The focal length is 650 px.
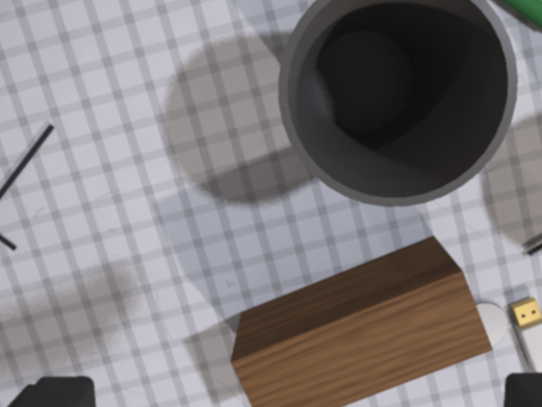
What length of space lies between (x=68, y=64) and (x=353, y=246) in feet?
0.536

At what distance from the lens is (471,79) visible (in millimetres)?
232

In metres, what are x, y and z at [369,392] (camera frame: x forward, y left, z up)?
(0.280, -0.042, -0.081)

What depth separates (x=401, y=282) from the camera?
28.3 centimetres

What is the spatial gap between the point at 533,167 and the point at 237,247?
150 millimetres

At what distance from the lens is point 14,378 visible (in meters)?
0.348

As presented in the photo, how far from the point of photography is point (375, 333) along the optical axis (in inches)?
10.80

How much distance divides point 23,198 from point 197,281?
0.312ft

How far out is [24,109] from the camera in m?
0.318

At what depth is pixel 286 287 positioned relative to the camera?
0.332 meters

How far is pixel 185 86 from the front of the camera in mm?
313

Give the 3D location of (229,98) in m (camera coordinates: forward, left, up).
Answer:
(0.313, 0.020, 0.050)

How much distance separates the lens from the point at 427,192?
0.211m
